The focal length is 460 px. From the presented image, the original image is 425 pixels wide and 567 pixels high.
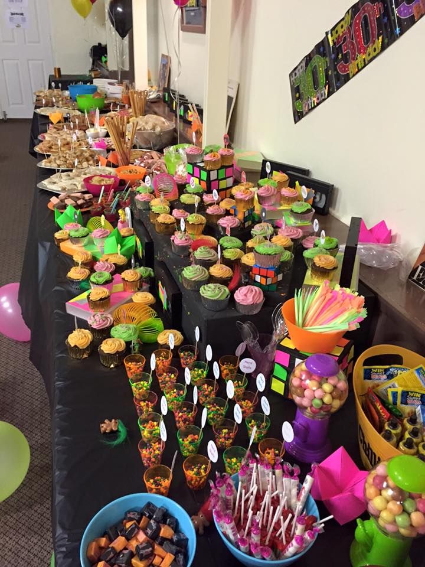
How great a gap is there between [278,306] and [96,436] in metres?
0.59

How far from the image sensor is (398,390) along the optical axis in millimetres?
1045

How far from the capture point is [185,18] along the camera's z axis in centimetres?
377

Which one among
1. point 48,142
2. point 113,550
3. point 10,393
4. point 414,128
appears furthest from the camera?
point 48,142

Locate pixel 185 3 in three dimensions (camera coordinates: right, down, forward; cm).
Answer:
(-19, -189, 309)

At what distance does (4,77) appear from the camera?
681cm

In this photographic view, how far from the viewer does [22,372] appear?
2285 mm

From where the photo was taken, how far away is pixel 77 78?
5160 millimetres

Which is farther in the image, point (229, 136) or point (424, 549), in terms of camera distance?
point (229, 136)

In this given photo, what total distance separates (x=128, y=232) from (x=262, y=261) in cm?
81

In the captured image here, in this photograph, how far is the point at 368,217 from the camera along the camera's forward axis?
1781 millimetres

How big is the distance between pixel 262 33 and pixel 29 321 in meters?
1.93

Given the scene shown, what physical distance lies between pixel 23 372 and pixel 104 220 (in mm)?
910

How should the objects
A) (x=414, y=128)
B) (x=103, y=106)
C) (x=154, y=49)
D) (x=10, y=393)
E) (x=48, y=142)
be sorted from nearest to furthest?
(x=414, y=128) < (x=10, y=393) < (x=48, y=142) < (x=103, y=106) < (x=154, y=49)

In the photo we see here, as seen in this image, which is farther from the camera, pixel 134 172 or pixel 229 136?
pixel 229 136

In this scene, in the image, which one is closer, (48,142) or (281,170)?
(281,170)

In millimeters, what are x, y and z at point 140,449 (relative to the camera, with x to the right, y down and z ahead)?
(-158, 367, 1008)

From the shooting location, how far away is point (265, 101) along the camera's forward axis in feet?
8.36

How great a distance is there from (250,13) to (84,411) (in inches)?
94.4

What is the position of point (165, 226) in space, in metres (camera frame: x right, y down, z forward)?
(-0.17, -0.21, 1.66)

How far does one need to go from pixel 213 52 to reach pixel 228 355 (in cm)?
182

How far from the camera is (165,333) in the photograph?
4.42 feet

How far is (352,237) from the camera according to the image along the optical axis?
1.27 m
